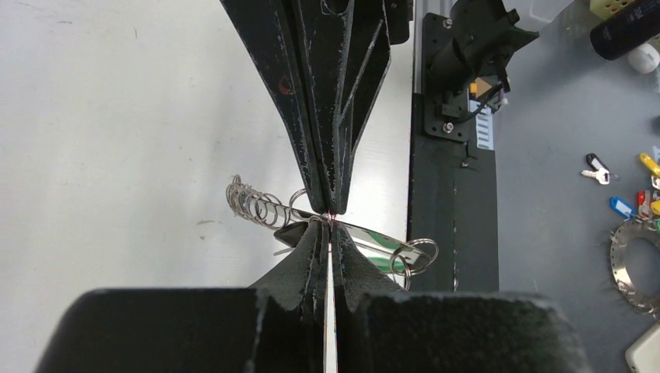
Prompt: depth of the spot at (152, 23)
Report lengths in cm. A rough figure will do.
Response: About 39 cm from the camera.

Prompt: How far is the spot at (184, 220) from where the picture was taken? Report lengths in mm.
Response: It's about 351 mm away.

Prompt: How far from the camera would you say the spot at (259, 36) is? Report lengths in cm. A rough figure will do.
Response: Its depth is about 11 cm.

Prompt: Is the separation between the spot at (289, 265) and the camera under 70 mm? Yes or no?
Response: no

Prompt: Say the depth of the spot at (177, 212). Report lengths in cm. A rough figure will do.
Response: Its depth is about 35 cm.

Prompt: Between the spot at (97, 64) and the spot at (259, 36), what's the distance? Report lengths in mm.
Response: It comes to 352 mm.

